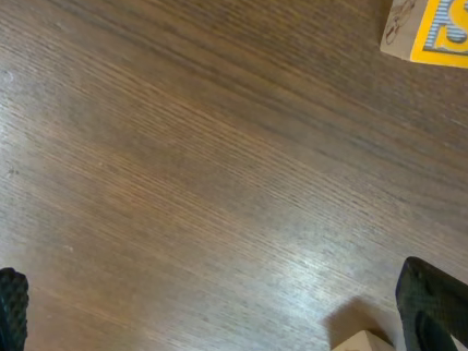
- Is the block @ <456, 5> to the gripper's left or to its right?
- right
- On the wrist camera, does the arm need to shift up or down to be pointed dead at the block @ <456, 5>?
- up
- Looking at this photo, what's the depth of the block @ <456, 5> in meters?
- 0.118 meters
